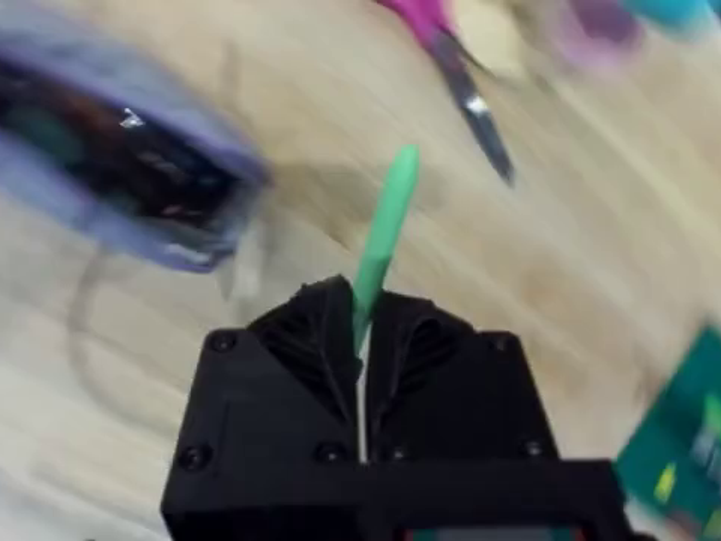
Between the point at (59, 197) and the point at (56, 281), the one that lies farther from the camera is the point at (56, 281).
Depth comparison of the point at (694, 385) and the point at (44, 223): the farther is the point at (694, 385).
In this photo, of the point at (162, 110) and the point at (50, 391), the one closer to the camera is the point at (162, 110).
